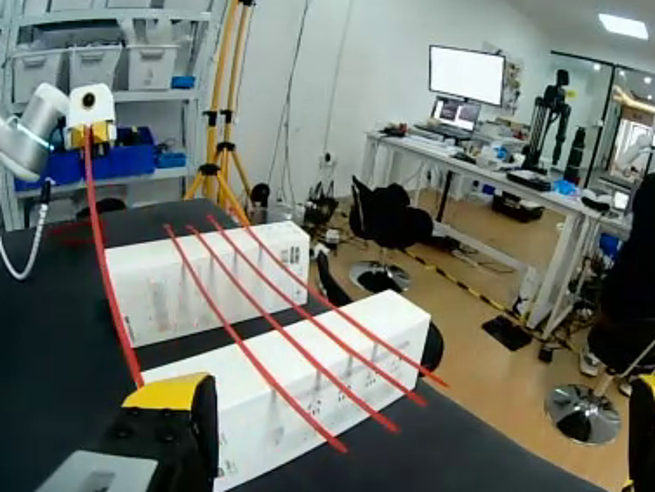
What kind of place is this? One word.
Lab
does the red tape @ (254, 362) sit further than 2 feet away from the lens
Nope
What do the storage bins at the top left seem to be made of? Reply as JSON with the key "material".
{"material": "plastic"}
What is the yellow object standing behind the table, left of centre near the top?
It is a yellow tripod.
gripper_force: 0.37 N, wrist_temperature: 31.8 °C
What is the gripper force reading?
The gripper force reads 0.37 N.
